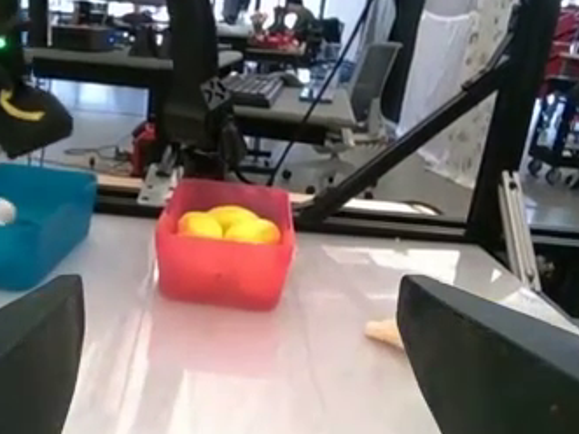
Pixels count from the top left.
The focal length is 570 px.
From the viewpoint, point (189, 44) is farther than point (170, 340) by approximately 6.8 in.
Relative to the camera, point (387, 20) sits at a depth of 188.6 in.
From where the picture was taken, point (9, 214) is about 20.6 in away.
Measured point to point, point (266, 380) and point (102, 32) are 42.9 in apart.
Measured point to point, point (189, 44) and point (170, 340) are 13.3 in apart.
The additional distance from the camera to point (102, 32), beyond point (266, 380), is 33.1 in.
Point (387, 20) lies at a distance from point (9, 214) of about 184.1 in.
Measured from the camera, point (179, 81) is 25.2 in away.
